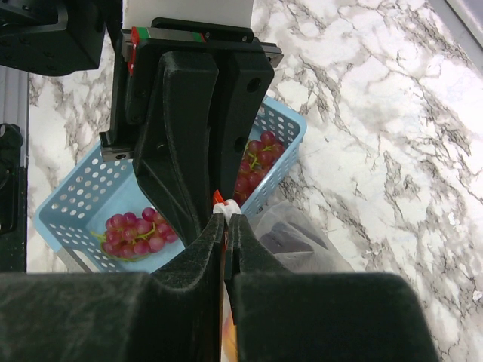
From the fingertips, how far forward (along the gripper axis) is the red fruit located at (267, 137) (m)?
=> Approx. 0.217 m.
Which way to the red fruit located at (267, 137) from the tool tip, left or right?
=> Right, that's it.
